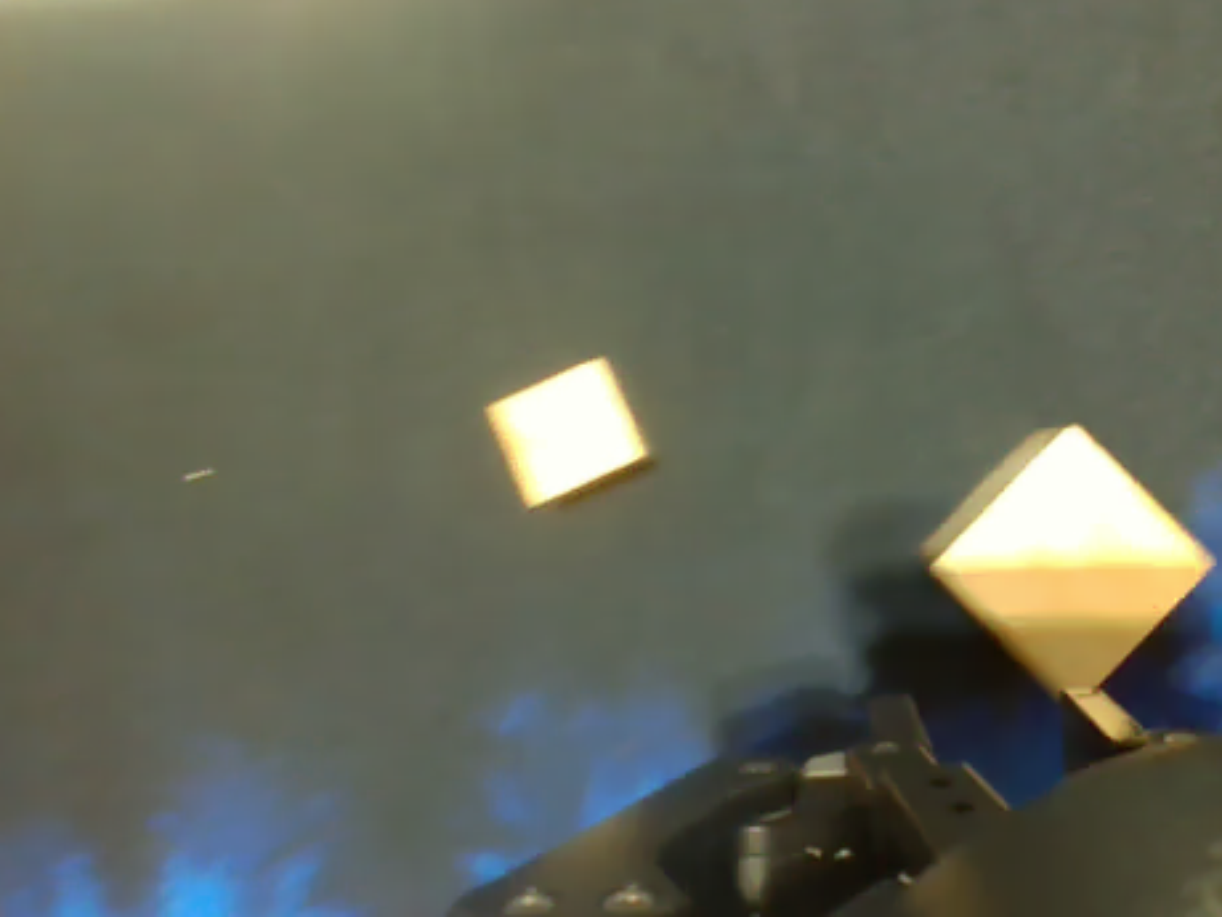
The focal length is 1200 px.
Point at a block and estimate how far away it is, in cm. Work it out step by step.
Pixel: (567, 429)
Opposite edges: (507, 460), (626, 407)
Size in pixels = √((626 − 507)² + (460 − 407)²) = 130 px
Real size ≈ 3.5 cm
Depth = focal length × real size / size in pixels = 1200 × 3.5 / 130 = 32.3 cm
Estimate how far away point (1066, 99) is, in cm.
35.5
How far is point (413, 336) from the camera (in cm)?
35.2
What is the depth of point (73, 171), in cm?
35.4
